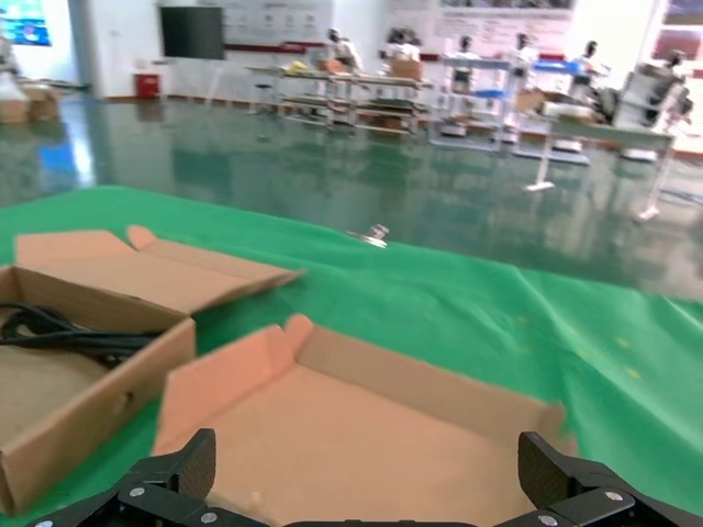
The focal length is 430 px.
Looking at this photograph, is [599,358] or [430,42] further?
[430,42]

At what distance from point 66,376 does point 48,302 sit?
0.392 feet

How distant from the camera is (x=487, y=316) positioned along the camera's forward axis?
20.71 inches

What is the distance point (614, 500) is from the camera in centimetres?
10.2

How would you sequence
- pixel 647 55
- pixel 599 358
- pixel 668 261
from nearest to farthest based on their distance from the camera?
pixel 599 358, pixel 668 261, pixel 647 55

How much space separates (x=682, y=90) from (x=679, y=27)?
108.42 inches

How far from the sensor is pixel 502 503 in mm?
286

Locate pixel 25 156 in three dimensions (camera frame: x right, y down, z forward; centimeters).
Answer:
(-295.9, -98.9, 383.7)

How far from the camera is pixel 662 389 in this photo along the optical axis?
421 millimetres

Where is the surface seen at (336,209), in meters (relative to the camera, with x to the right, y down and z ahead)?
(-0.123, -0.409, 3.106)

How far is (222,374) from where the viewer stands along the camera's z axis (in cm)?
34.2

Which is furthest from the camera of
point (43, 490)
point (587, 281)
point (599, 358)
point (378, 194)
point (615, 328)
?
point (378, 194)

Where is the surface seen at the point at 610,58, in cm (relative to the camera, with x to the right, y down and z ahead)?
(279.5, -226.1, 463.8)

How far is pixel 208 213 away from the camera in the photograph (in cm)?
79.9

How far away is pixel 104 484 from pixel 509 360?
1.228 feet

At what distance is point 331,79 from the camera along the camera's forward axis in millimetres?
5468

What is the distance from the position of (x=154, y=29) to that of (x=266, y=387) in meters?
7.54

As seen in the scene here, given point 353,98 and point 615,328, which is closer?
point 615,328

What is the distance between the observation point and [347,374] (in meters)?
0.41

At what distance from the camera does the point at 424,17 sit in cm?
546.1

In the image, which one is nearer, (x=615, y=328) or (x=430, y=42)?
(x=615, y=328)

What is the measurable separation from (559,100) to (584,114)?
21.66 inches

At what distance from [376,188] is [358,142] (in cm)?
161.2
